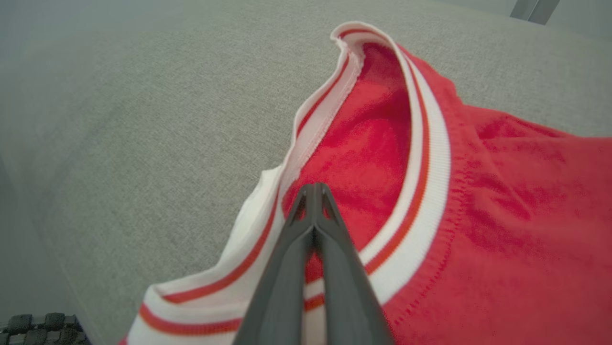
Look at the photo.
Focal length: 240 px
Estimate the distance from the camera to the point at [278, 144]. (in millimeters) No need to be exact. 151
Tell me how far into the scene the point at [221, 75] sits, measured from the camera. (in millimeters) No need to be exact. 199
Could you check which is nearer to the camera, the point at [219, 189] or the point at [267, 106]? point at [219, 189]
Which one is more in the foreground, the point at [225, 127] or the point at [143, 202]? point at [143, 202]
What's the camera's distance to the point at [159, 235]? (in millimeters) No need to be exact. 132
Using depth, how far is the point at [143, 202] from the point at [219, 189]? (in millimeters) No need to be exact. 50
